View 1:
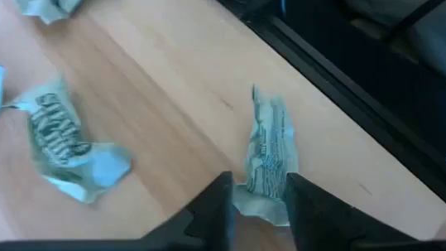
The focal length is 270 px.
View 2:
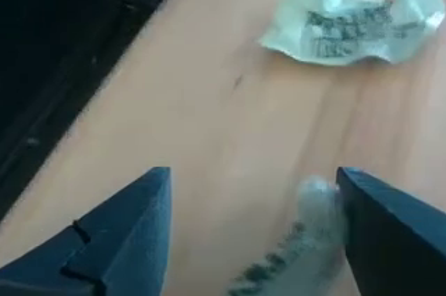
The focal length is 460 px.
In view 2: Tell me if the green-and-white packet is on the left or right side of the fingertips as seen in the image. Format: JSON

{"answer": "right"}

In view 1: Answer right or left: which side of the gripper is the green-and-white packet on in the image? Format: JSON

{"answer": "left"}

